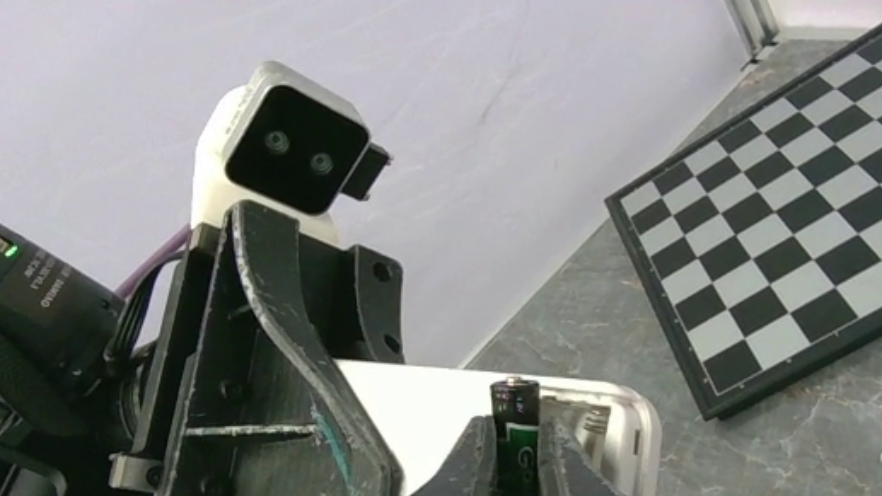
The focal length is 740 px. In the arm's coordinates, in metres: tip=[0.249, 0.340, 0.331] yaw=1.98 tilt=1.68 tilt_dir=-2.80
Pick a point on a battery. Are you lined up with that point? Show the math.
Battery: at (517, 391)
Spot straight below the gripper: (519, 429)
Offset right in the picture ~ 0.005 m
Offset up in the picture ~ 0.001 m
Picture right, in the arm's axes = (cos(yaw), sin(yaw)) = (cos(1.98), sin(1.98)) = (-0.398, 0.917)
Picture up, in the arm's axes = (-sin(yaw), cos(yaw)) = (-0.917, -0.398)
Move = offset right * picture right + offset up * picture up = 0.005 * (-0.398, 0.917) + 0.001 * (-0.917, -0.398) = (-0.003, 0.004) m
New position = tip + move = (0.249, 0.340) + (-0.003, 0.004) = (0.246, 0.344) m
Length of the move = sqrt((-0.003)**2 + 0.004**2) = 0.005 m
Lined up (within 0.02 m)? 0.005 < 0.02, so yes
